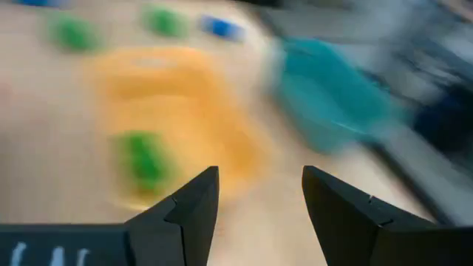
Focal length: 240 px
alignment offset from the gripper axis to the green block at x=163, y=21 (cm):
14.7 left and 9.6 up
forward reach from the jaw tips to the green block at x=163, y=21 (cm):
38.3
